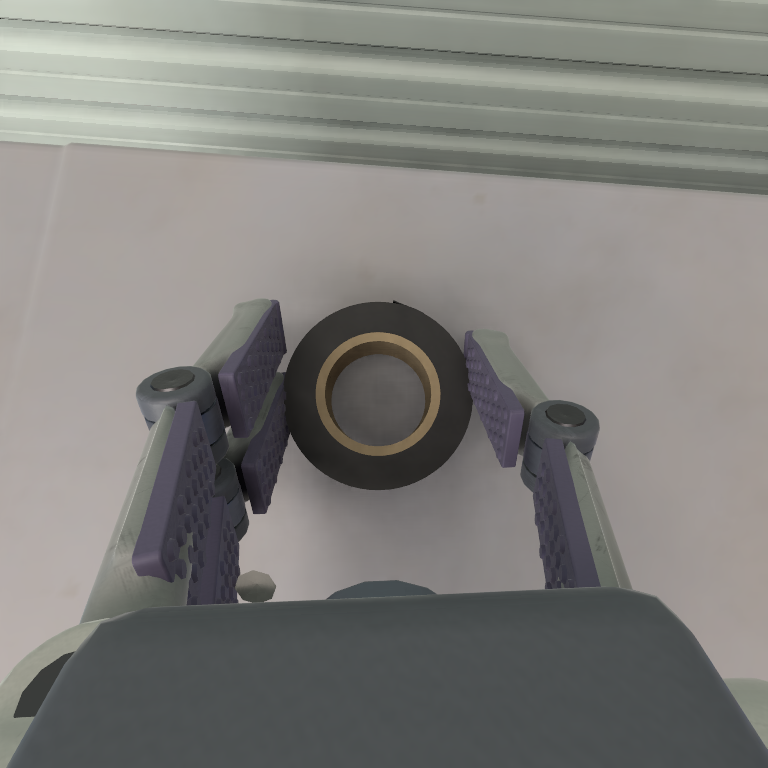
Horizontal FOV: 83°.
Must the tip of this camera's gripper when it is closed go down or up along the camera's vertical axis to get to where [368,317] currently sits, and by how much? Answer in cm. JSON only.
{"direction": "up", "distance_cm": 2.2}

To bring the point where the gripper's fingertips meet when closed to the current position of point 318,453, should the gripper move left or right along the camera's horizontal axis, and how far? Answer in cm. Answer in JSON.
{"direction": "left", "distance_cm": 1.9}

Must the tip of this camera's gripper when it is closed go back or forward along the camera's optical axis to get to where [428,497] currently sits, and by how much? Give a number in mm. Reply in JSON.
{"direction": "forward", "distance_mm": 43}

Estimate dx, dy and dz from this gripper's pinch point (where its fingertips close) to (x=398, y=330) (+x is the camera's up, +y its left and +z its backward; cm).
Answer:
(1.8, -0.7, -1.2)

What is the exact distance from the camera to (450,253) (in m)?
0.193

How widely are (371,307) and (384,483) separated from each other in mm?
58

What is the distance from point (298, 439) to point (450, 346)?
0.191 feet

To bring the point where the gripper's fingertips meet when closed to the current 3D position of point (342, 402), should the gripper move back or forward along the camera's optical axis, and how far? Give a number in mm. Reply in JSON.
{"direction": "forward", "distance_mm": 49}

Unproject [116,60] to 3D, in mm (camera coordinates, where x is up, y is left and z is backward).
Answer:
(285, 235, -380)

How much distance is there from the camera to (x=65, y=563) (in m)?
0.171

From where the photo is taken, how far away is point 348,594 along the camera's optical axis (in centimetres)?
2.6

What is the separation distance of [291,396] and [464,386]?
5.7 cm

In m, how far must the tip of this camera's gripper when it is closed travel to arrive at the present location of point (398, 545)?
0.077

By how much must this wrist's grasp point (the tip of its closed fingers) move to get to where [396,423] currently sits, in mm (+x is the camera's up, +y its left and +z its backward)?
(-17, -7, -48)

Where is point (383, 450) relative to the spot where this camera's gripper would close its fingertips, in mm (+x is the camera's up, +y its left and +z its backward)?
(-22, -2, -5)

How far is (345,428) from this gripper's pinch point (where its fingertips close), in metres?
0.053

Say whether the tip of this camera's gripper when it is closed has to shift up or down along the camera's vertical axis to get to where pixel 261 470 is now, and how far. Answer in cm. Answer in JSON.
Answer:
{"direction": "down", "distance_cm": 2.3}

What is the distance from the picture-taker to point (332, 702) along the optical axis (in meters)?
0.018

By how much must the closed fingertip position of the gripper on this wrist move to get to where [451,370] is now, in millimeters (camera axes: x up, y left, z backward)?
(4, -24, -10)

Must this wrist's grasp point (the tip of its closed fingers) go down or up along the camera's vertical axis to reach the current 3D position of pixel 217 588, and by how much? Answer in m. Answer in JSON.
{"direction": "down", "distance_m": 0.038}
